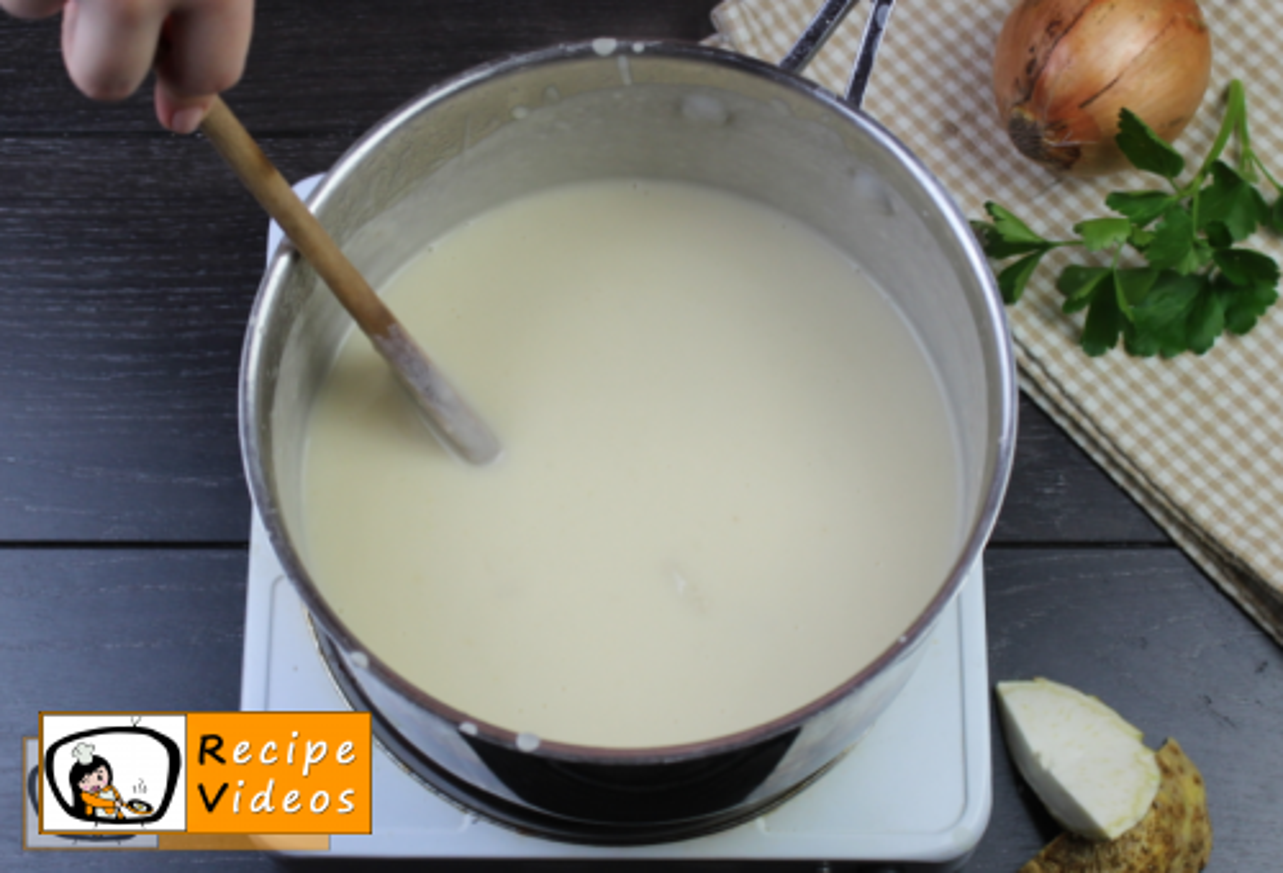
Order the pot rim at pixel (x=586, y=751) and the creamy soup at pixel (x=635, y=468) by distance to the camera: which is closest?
pot rim
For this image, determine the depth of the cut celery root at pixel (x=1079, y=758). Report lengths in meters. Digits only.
0.609
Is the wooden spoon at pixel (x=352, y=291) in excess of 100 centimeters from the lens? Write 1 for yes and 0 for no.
0
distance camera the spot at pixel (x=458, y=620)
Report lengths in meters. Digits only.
0.579
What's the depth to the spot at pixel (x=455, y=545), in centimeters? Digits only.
59.0
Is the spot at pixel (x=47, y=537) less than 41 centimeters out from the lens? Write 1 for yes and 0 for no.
0
